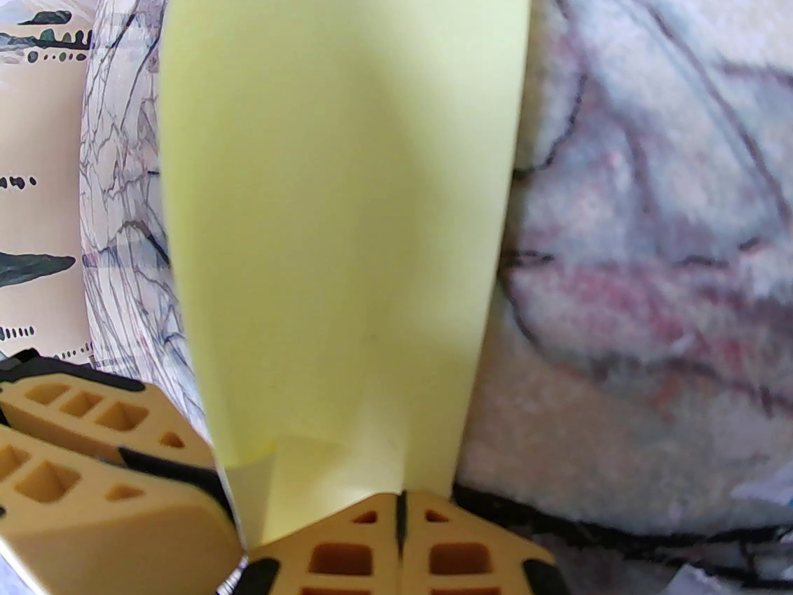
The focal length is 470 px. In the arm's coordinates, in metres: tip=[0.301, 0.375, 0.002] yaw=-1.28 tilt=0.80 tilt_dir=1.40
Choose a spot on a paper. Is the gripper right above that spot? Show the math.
Paper: pixel (338, 139)
Going straight down, the gripper lands at: (416, 476)
Error right in the image: about -0.013 m
Error up in the image: about 0.068 m
Image right, in the arm's axes = (cos(yaw), sin(yaw)) = (cos(-1.28), sin(-1.28)) = (0.287, -0.958)
Image up, in the arm's axes = (-sin(yaw), cos(yaw)) = (0.958, 0.287)
Move = error right * image right + error up * image up = -0.013 * (0.287, -0.958) + 0.068 * (0.958, 0.287) = (0.061, 0.032) m
Target = tip + move = (0.301, 0.375) + (0.061, 0.032) = (0.362, 0.407) m
Distance to move = sqrt(0.061^2 + 0.032^2) = 0.069 m
Lined up (within 0.02 m)? 0.069 >= 0.02, so no
